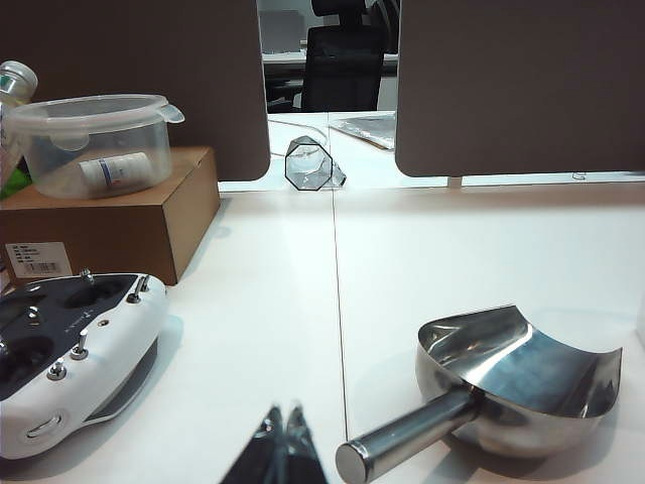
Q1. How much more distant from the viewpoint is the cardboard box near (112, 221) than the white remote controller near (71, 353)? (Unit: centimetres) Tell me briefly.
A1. 15 cm more distance.

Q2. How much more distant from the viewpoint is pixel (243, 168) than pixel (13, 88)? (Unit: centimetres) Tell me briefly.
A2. 20 cm more distance.

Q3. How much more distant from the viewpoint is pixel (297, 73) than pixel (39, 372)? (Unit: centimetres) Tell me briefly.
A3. 273 cm more distance.

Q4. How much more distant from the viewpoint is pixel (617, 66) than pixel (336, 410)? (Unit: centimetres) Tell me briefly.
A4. 31 cm more distance.

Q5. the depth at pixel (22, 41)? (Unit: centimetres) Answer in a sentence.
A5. It's 59 cm away.

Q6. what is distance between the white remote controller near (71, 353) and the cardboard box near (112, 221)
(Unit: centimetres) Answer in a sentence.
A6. My estimate is 18 cm.

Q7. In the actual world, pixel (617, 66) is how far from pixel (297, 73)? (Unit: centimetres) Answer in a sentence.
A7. I get 260 cm.

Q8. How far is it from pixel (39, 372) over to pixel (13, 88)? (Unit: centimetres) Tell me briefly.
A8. ~36 cm

